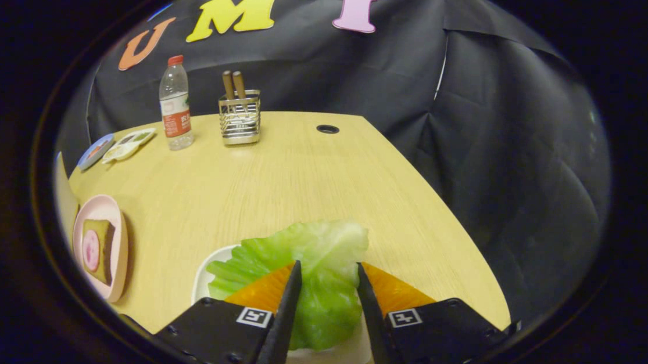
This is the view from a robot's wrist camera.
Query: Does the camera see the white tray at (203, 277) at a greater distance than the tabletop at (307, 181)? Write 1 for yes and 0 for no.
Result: 0
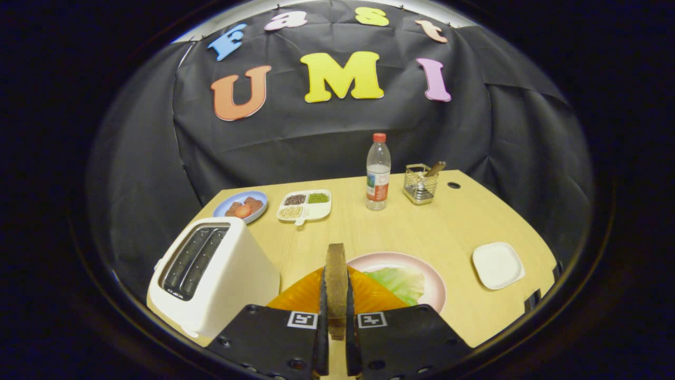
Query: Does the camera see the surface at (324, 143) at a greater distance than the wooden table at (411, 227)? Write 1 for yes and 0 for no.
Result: 1
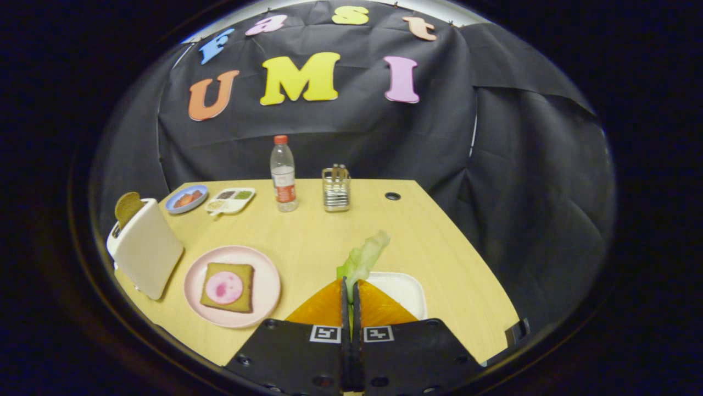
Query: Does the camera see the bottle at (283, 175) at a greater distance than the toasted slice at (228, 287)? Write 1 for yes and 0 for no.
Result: 1
